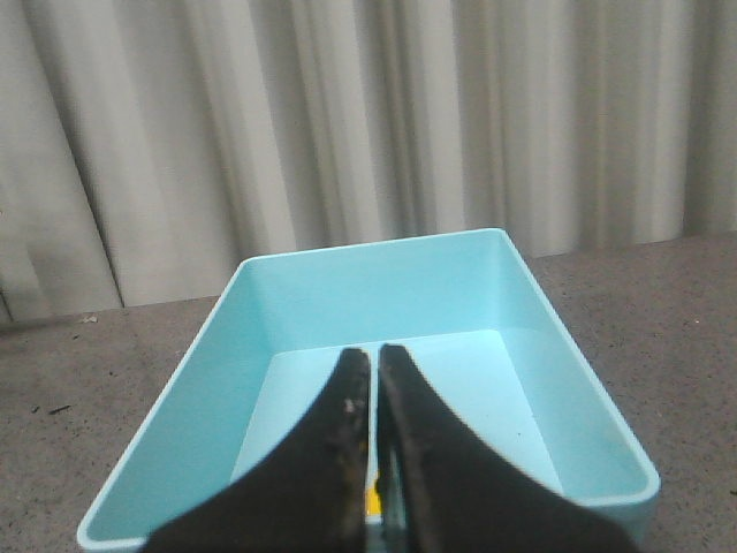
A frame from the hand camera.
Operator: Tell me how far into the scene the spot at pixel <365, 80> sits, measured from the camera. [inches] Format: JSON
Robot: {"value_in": 24.3}
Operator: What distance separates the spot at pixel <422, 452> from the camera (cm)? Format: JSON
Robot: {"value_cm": 7.2}
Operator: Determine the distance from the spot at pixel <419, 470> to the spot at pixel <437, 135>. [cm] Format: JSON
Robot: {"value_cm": 60.8}
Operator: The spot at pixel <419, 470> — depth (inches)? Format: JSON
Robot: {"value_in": 2.6}
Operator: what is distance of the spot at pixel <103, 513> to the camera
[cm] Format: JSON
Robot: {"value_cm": 25.5}
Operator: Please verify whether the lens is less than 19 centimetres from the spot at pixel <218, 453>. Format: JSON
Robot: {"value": false}
